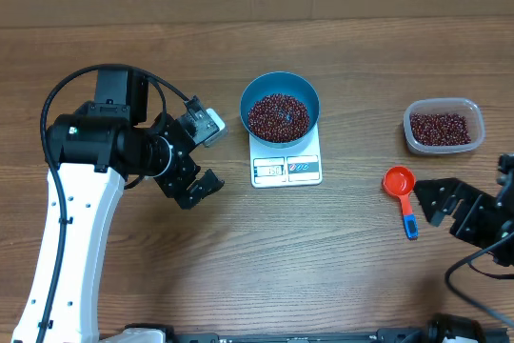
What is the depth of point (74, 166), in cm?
43.2
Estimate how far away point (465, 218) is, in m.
0.544
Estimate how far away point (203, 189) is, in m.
0.605
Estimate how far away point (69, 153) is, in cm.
43.6
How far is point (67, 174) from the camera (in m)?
0.429
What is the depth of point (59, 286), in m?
0.394
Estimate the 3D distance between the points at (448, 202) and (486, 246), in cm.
7.0
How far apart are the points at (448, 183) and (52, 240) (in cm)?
45.9
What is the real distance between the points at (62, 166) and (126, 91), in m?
0.123
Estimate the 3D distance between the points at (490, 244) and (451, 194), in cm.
7.5
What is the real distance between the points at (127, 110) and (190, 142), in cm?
20.7
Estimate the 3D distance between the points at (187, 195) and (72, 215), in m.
0.213
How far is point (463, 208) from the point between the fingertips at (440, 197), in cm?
4.7
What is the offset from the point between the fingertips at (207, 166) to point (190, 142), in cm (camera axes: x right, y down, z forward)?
-2.7, -3.9, 0.6
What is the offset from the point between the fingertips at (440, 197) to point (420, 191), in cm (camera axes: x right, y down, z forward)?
-4.2, -1.2, -3.4
